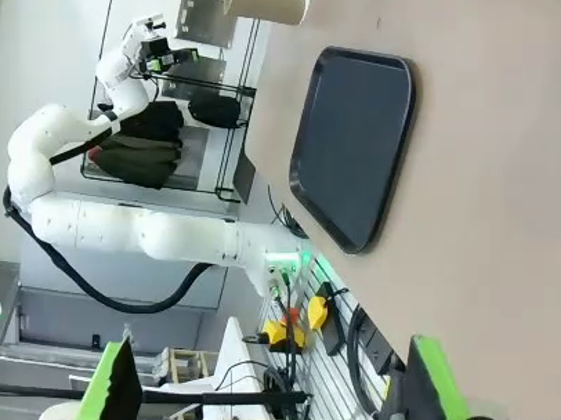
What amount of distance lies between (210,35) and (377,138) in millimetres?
3981

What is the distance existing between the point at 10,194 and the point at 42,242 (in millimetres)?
142

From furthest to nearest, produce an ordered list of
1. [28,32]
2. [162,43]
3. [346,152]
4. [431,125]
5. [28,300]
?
1. [28,300]
2. [28,32]
3. [162,43]
4. [346,152]
5. [431,125]

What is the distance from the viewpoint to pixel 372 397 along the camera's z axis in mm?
830

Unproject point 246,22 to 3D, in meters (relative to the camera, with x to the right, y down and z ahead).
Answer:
(-0.295, -1.690, 4.314)

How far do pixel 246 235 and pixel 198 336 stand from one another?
428.3cm

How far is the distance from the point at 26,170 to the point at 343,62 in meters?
0.726

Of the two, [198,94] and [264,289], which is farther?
[198,94]

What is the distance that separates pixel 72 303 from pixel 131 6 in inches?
115.57

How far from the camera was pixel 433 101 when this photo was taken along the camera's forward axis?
21.28 inches

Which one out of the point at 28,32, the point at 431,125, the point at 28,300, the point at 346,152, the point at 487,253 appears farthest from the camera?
the point at 28,300

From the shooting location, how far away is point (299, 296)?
45.34 inches

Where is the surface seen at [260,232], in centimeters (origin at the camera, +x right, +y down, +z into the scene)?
(-4.7, 5.3, 117.3)

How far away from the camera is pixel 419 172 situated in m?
0.552

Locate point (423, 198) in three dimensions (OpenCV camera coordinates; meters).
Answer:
(0.158, -0.013, 0.538)

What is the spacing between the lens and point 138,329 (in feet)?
16.361

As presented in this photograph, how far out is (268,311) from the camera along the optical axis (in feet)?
4.133

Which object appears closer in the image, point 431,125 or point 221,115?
point 431,125

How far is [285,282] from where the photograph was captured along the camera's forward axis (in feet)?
3.800

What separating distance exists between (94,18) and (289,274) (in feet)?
12.233

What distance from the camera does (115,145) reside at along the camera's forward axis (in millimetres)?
4011

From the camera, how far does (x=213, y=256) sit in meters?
1.130

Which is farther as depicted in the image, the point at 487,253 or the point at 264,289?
the point at 264,289
